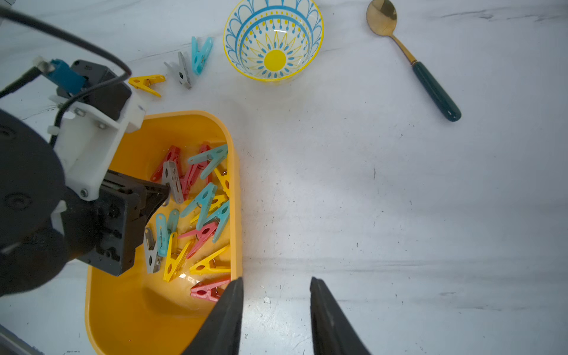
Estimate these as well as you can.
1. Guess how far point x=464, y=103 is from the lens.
Around 25.9 cm.
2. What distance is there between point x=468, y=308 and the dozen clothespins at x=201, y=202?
~32.8 cm
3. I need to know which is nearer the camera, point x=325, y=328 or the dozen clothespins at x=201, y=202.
Point x=325, y=328 is nearer the lens.
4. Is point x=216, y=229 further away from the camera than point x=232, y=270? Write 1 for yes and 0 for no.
1
